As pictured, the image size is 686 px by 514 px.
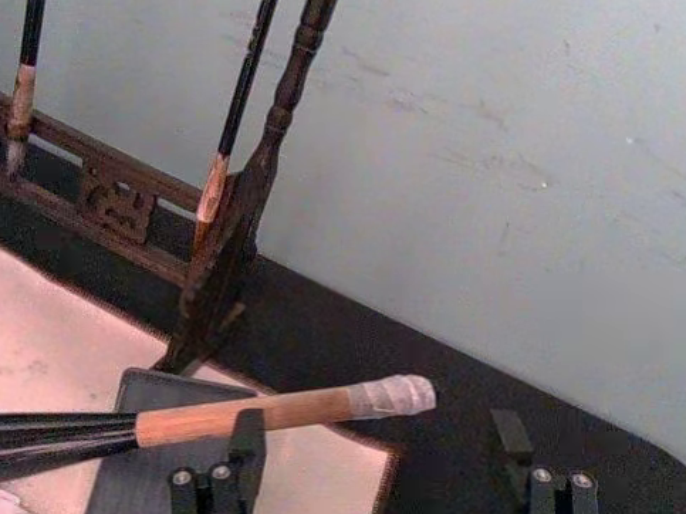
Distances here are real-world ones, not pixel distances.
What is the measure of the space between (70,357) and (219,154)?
14.7 cm

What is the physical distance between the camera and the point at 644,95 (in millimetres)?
368

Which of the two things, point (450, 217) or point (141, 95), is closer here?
point (450, 217)

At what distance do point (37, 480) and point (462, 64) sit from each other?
354 mm

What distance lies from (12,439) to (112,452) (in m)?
0.035

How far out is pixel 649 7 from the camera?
1.145 feet

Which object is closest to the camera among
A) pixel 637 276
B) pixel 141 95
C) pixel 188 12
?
pixel 637 276

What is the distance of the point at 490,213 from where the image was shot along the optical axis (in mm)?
428

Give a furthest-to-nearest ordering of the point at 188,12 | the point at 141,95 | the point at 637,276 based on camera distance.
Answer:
the point at 141,95, the point at 188,12, the point at 637,276

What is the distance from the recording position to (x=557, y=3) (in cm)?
36.3

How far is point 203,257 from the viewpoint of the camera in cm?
29.7

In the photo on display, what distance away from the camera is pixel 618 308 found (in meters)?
0.425

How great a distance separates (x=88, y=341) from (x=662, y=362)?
16.22 inches

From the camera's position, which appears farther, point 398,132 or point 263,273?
point 263,273

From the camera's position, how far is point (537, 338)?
45.3 centimetres

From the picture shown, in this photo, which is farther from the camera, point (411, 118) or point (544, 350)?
point (544, 350)

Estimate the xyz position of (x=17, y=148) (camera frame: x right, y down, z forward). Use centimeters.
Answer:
(-18.3, -6.1, 31.5)

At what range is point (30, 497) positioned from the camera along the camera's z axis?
0.240 metres

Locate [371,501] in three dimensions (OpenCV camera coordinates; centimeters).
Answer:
(1.5, 13.1, 30.0)

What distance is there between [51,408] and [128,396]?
6.7 centimetres

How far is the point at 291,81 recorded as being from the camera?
26.5 cm

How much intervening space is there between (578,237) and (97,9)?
0.429 m

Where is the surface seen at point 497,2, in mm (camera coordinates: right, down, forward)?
(105, -173, 374)
